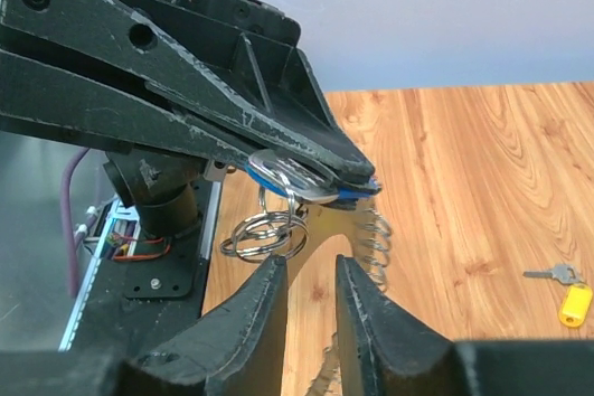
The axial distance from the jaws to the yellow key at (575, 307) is 5.5 in.
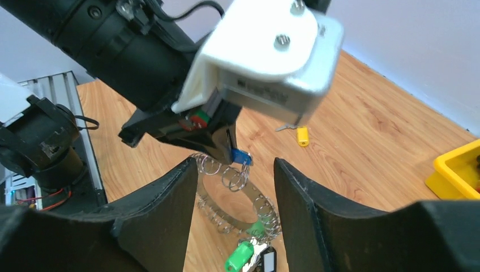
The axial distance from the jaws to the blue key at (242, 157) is 1.8 in.
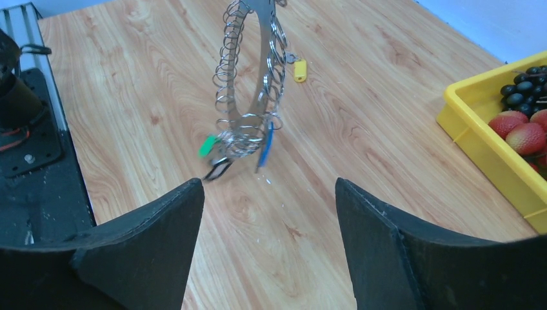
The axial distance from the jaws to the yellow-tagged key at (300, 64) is 13.3 in.
